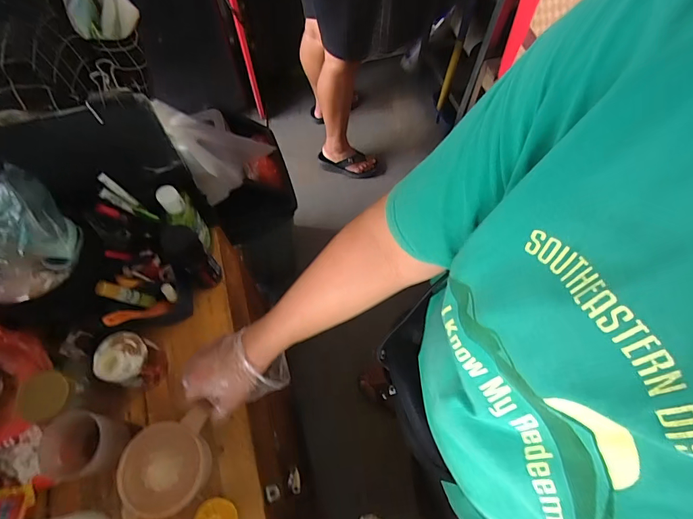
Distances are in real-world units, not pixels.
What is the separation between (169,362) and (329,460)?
898mm

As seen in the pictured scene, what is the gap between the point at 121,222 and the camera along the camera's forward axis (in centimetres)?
60.9

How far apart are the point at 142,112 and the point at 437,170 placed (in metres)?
0.400

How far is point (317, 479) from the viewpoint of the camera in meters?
1.312

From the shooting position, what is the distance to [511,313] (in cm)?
26.3

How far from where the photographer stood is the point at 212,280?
681 millimetres

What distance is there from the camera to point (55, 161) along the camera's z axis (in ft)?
1.776

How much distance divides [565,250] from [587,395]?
0.083m

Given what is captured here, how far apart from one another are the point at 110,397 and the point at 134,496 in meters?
0.155

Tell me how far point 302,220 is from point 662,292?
161.1 cm

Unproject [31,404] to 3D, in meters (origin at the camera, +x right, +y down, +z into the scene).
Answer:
(-0.391, 0.180, 0.492)

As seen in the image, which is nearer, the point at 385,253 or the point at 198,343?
the point at 385,253

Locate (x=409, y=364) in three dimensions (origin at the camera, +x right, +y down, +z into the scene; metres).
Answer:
(0.090, 0.150, 0.565)

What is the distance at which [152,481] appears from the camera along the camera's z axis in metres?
0.510

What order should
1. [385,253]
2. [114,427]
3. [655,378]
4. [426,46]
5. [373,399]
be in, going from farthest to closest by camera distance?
[426,46] > [373,399] > [114,427] > [385,253] > [655,378]

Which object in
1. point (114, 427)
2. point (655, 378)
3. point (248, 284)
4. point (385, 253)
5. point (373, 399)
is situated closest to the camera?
point (655, 378)

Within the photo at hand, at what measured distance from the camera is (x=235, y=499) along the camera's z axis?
56.0 centimetres

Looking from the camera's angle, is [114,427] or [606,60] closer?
[606,60]

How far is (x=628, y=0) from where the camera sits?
0.188m

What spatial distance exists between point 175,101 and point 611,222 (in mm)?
2271

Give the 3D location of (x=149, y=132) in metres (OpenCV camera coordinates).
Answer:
(-0.269, -0.174, 0.540)

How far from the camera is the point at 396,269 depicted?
16.50 inches

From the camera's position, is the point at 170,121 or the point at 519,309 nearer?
the point at 519,309
